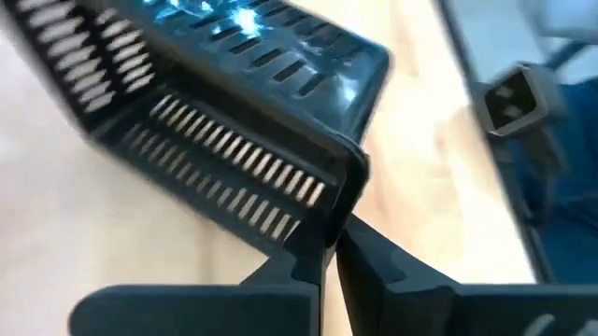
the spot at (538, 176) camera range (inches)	9.3
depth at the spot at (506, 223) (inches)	9.2
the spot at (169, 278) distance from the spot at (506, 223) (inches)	9.5
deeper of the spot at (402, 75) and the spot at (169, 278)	spot at (402, 75)
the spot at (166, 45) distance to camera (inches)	3.5
